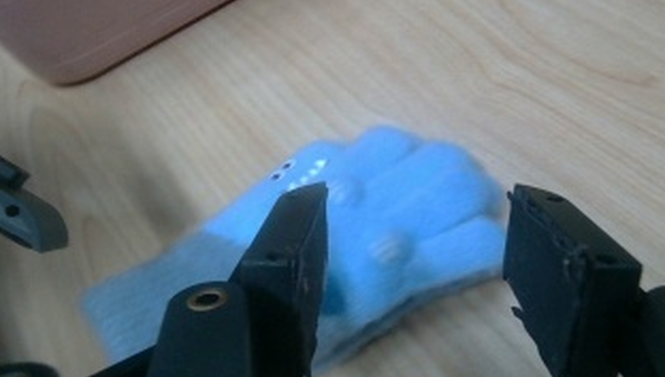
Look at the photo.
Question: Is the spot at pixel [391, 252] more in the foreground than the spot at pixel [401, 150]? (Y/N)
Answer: Y

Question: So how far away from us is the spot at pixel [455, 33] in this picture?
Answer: It's about 0.227 m away.

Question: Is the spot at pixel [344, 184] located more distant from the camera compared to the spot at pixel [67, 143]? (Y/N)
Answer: N

